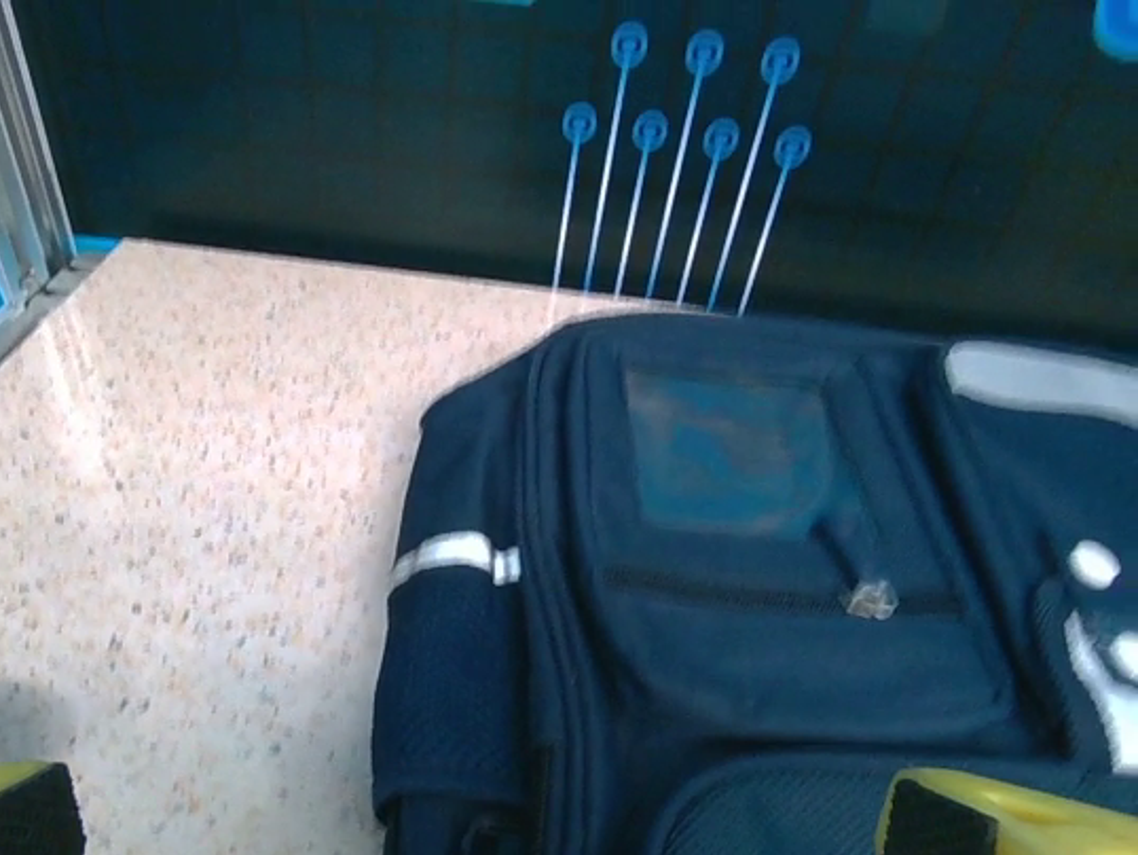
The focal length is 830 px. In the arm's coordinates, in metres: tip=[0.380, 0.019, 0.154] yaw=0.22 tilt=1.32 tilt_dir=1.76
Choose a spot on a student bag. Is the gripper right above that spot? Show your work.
Student bag: at (735, 635)
Going straight down, the gripper lands: below the picture
Offset right in the picture ≈ 0.080 m
Offset up in the picture ≈ 0.100 m
Picture right, in the arm's axes = (cos(yaw), sin(yaw)) = (cos(0.22), sin(0.22)) = (0.976, 0.218)
Picture up, in the arm's axes = (-sin(yaw), cos(yaw)) = (-0.218, 0.976)
Move = offset right × picture right + offset up × picture up = 0.080 × (0.976, 0.218) + 0.100 × (-0.218, 0.976) = (0.056, 0.115) m
New position = tip + move = (0.380, 0.019) + (0.056, 0.115) = (0.436, 0.134) m
Length of the move = √(0.056² + 0.115²) = 0.128 m
Lined up (within 0.02 m)? 0.128 ≥ 0.02, so no
